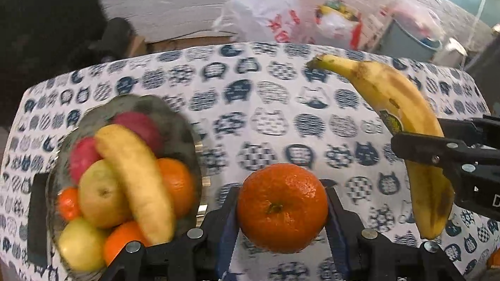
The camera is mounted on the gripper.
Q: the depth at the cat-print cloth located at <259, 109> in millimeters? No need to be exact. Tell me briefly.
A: The cat-print cloth located at <259, 109> sits about 258 mm away.
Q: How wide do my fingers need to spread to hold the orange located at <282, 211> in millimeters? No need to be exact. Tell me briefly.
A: Around 42 mm across.
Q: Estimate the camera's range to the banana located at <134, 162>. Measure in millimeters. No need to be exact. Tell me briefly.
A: 139 mm, roughly.
